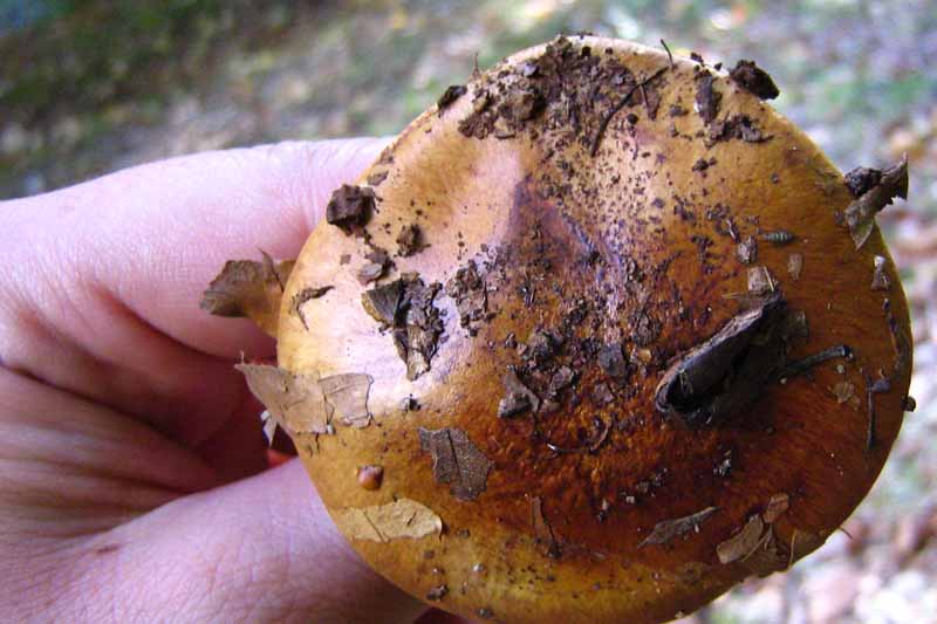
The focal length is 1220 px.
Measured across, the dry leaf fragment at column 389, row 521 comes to 0.5 cm.
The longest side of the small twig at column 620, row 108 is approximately 1.5 cm.
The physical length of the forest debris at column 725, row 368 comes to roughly 1.9 cm.
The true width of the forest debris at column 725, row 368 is 0.9 cm.
